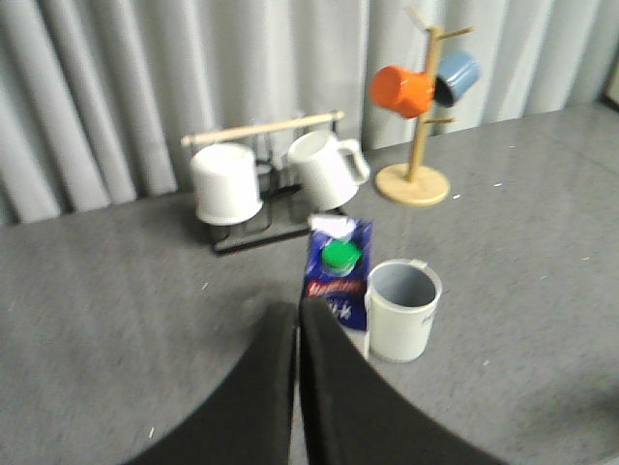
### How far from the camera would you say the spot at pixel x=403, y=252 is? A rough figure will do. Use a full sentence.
The spot at pixel x=403, y=252 sits 73 centimetres from the camera.

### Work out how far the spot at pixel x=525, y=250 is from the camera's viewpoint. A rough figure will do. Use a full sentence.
From where the picture was taken, the spot at pixel x=525, y=250 is about 72 centimetres away.

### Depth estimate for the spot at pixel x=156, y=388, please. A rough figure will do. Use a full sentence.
The image puts the spot at pixel x=156, y=388 at a depth of 55 centimetres.

